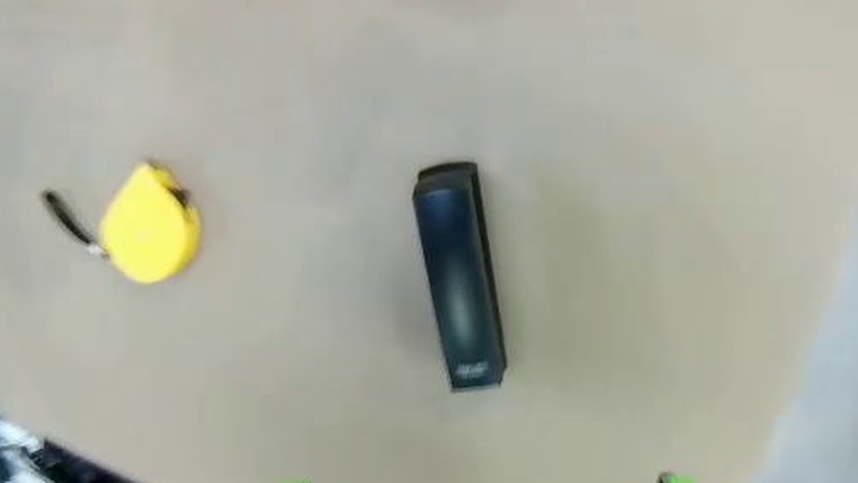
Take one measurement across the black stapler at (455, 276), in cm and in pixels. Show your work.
True span: about 3.1 cm
Edge pixels: (428, 281), (492, 271)
Span in the image = sqrt((492 - 428)^2 + (281 - 271)^2) = 65 px
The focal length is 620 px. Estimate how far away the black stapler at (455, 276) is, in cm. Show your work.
Distance from the camera = focal length * true span / span in the image = 620 * 3.1 / 65 = 29.6 cm
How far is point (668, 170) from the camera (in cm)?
32.6
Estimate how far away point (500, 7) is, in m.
0.31
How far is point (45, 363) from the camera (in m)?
0.38
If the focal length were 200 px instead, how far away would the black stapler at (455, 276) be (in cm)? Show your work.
Distance from the camera = focal length * true span / span in the image = 200 * 3.1 / 65 = 9.5 cm
